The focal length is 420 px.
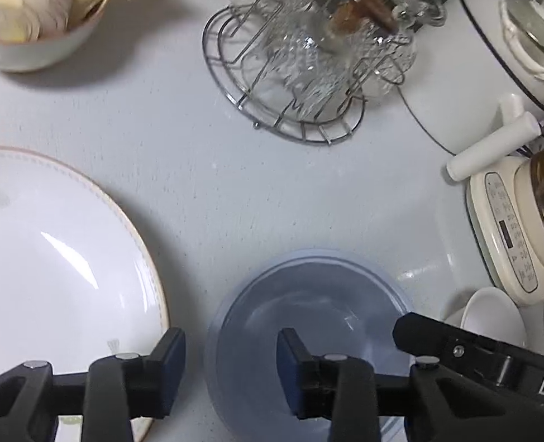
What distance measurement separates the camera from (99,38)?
0.30 meters

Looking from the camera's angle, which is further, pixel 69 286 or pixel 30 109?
pixel 30 109

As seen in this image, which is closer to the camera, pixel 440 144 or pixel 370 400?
pixel 370 400

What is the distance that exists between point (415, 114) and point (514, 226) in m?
0.17

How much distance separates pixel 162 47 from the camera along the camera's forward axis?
1.059 feet

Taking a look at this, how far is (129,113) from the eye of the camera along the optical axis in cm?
28.6

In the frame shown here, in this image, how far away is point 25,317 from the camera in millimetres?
196

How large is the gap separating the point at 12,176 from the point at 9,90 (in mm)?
106

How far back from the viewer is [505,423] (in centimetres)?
6.5

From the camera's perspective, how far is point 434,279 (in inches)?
14.45

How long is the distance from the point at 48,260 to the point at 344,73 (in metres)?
0.23

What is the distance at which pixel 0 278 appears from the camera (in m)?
0.19

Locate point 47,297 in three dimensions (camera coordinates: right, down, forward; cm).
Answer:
(-12.2, 4.1, 20.6)

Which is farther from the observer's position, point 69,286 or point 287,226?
point 287,226

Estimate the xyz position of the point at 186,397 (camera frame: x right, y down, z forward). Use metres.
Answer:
(-0.050, 0.106, 0.235)

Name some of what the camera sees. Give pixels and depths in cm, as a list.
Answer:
- plain white bowl (493, 323): 35.0 cm
- translucent blue bowl (311, 310): 25.7 cm
- white pot (513, 47): 31.8 cm

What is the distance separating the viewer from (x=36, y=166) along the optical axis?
0.19 metres

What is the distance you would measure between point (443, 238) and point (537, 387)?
11.16 inches
